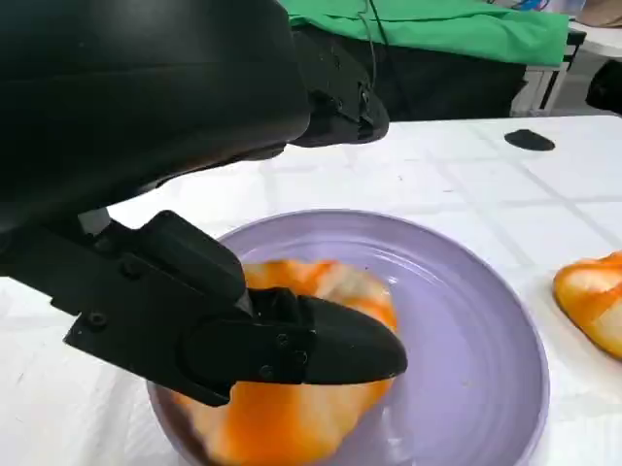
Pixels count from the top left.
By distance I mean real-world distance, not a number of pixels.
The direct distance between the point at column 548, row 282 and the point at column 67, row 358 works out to 311 mm.
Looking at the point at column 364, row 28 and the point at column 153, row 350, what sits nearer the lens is the point at column 153, row 350.
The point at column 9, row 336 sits 221 mm from the camera.
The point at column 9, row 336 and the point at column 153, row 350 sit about 195 mm from each other.
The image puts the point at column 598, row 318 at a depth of 218 mm.
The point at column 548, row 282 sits 270 mm from the camera.
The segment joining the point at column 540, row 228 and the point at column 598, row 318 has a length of 125 mm.
